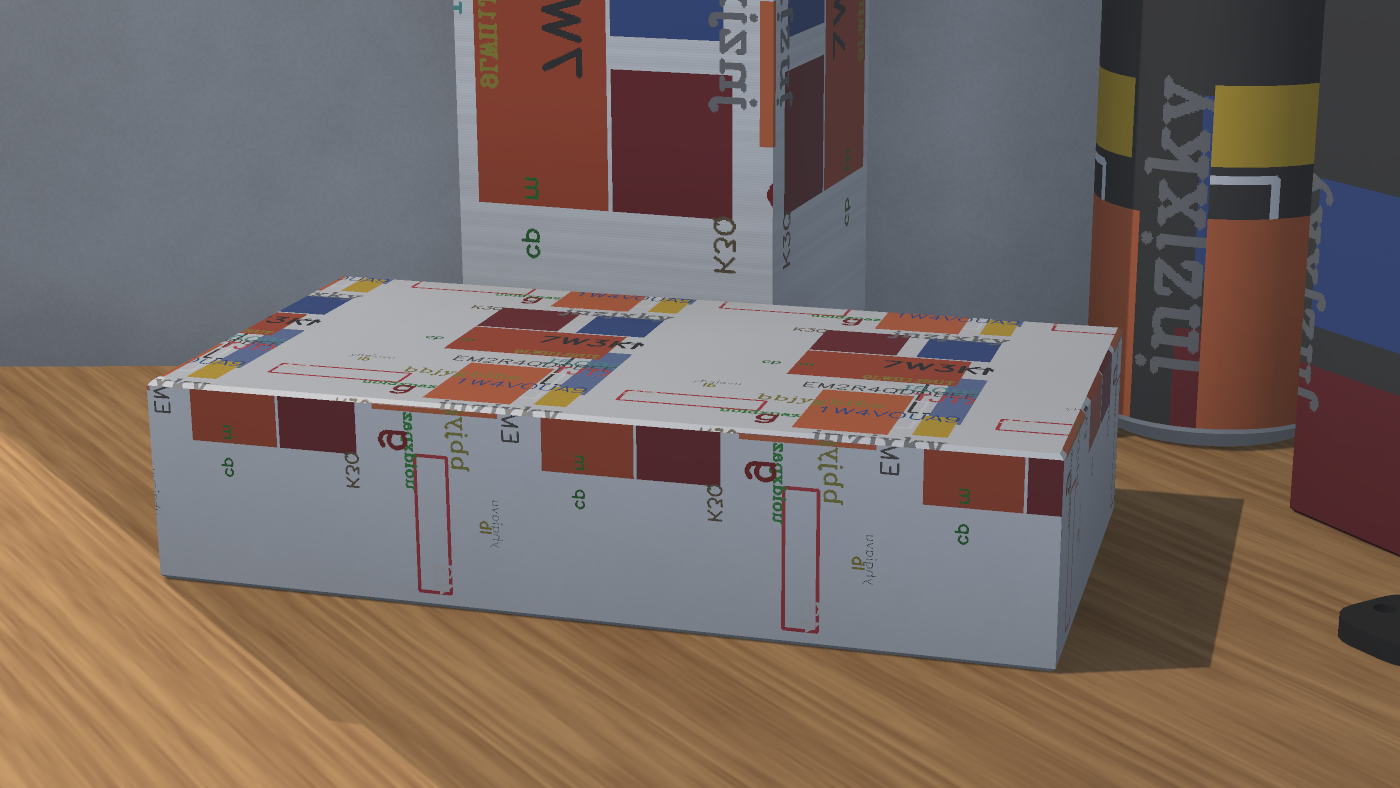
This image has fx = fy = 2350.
What's the distance to the box seen at (652, 464) from the camera position? Roughly is fine.
=> 392 mm
Which has the larger depth value, point (1075, 409) or point (754, 275)?
=> point (754, 275)
Which one is closer up, point (445, 14) or point (589, 619)?
=> point (589, 619)
distance camera point (353, 528)
Roughly is fine.
=> 411 mm
Find the depth of point (282, 369). Roughly is fine.
=> 422 mm
